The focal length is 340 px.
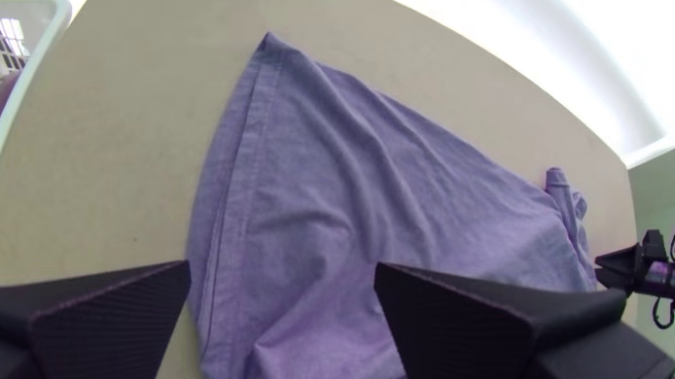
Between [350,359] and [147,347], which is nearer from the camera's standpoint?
[147,347]

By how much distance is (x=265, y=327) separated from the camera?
0.237 metres

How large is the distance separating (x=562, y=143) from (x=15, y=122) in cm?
76.7

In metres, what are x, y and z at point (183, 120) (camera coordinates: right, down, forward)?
(-0.127, -0.058, 0.255)

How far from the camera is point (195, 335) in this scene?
215mm

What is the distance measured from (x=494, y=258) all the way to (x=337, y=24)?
316 mm

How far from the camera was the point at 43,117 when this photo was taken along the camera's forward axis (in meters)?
0.201

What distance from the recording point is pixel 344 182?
297mm

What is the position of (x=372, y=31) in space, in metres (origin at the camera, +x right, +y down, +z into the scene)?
(0.047, -0.190, 0.375)

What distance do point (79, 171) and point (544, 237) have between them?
1.657ft

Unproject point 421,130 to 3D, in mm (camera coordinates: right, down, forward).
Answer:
(93, -63, 356)

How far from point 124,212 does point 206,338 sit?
0.377 ft

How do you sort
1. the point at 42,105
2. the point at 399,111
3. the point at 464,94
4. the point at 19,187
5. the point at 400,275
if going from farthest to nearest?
1. the point at 464,94
2. the point at 399,111
3. the point at 42,105
4. the point at 19,187
5. the point at 400,275

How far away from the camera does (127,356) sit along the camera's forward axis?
0.203ft

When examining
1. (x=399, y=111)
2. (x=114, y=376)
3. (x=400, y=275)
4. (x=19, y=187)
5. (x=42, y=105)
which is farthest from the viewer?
(x=399, y=111)

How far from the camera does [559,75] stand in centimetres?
59.1

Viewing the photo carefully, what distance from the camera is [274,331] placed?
239 mm

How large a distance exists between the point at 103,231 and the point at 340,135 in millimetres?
221

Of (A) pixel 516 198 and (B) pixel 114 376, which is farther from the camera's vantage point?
(A) pixel 516 198

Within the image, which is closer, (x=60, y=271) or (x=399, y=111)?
(x=60, y=271)

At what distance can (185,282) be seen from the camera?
9.9 centimetres

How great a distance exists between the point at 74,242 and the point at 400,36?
1.371 feet

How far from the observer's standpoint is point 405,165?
13.10 inches
